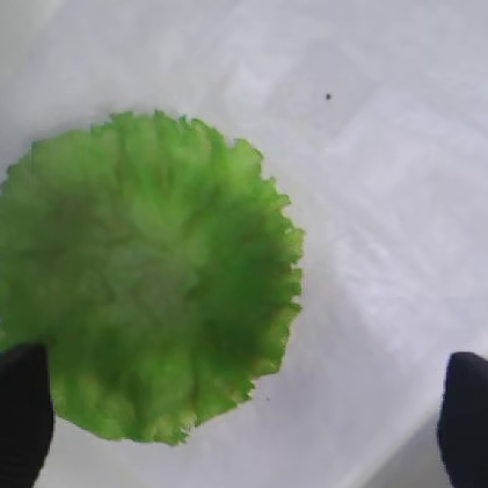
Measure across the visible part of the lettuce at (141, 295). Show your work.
True size ≈ 11.3 cm
Opposite edges: (141, 114), (141, 442)
Size in the image = 442 − 114 = 328 px
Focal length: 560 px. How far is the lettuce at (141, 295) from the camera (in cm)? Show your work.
Depth = focal length × true size / size in the image = 560 × 11.3 / 328 = 19.3 cm
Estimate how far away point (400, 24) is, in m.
0.204
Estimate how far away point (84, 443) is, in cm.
22.5
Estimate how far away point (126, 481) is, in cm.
22.4
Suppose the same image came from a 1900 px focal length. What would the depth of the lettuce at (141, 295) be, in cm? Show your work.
Depth = focal length × true size / size in the image = 1900 × 11.3 / 328 = 65.5 cm
